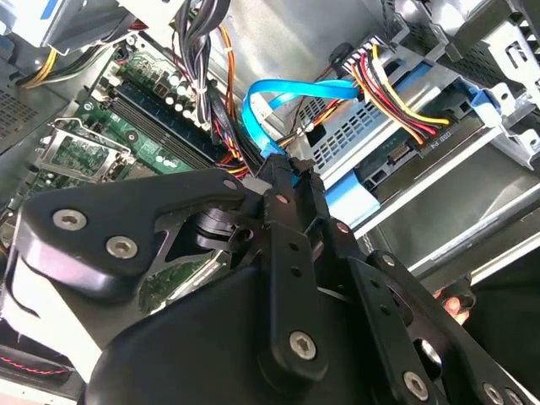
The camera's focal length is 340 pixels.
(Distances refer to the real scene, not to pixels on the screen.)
(1) Say how far the point at (508,40) is from the point at (71,77). Roughly is fine.
Solution: 12 in.
(2) what's the real distance the point at (180,78) to the point at (394,323)
Roughly is fine.
Solution: 10 in.
(3) In this image, which is closer: the point at (394,323) or the point at (508,40)?
Solution: The point at (394,323).
